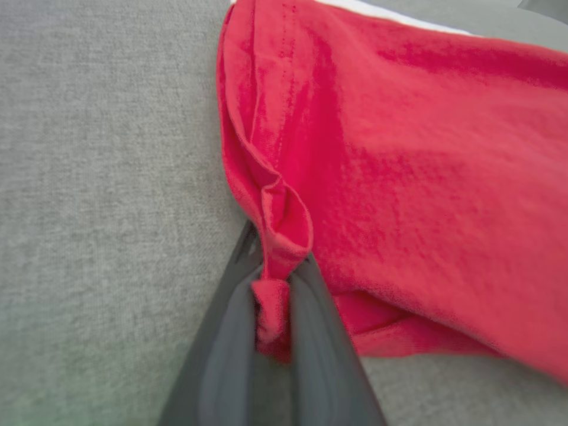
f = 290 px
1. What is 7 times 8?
56
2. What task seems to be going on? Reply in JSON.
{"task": "gripping and handling a piece of fabric"}
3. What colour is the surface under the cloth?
Grey
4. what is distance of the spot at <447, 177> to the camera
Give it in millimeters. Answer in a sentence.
It's 102mm away.
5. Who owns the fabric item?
I can't tell from the photo who owns it.
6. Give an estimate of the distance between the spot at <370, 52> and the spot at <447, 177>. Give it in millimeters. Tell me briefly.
Looks like 72mm.
